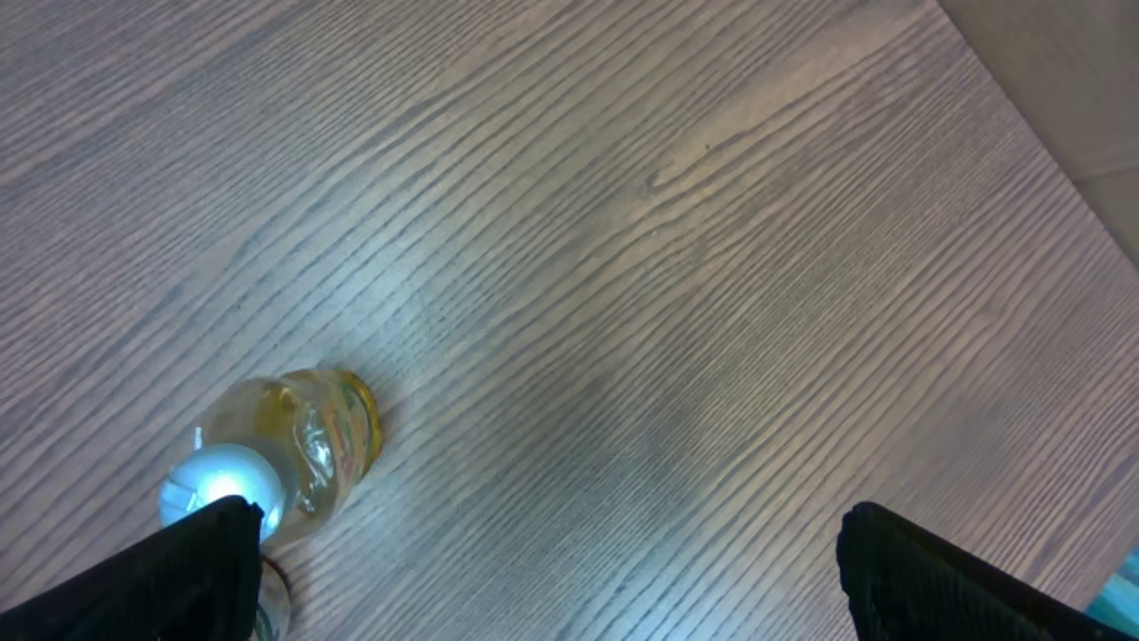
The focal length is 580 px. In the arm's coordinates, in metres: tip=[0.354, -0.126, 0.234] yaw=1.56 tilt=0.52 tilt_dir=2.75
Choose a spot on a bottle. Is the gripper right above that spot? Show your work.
Bottle: at (287, 435)
Where the gripper would land: (478, 400)
Gap right in the picture ≈ -0.069 m
Gap up in the picture ≈ 0.001 m
Picture right, in the arm's axes = (cos(yaw), sin(yaw)) = (cos(1.56), sin(1.56)) = (0.011, 1.000)
Picture up, in the arm's axes = (-sin(yaw), cos(yaw)) = (-1.000, 0.011)
Move = gap right × picture right + gap up × picture up = -0.069 × (0.011, 1.000) + 0.001 × (-1.000, 0.011) = (-0.002, -0.069) m
Goal = tip + move = (0.354, -0.126) + (-0.002, -0.069) = (0.352, -0.195) m
Distance to move = √((-0.002)² + (-0.069)²) = 0.069 m
Lined up (within 0.02 m)? 0.069 ≥ 0.02, so no
